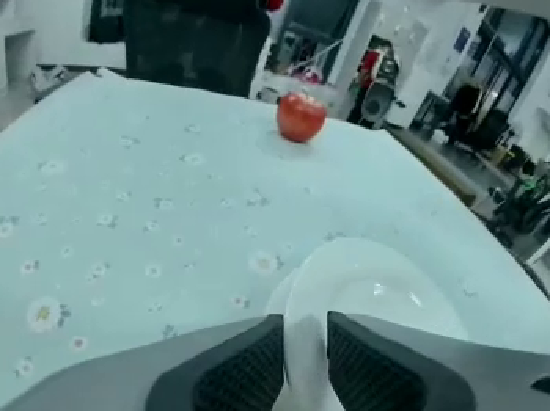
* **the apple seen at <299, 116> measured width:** 7.9 centimeters.
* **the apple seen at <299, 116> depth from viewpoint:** 35.1 centimeters.
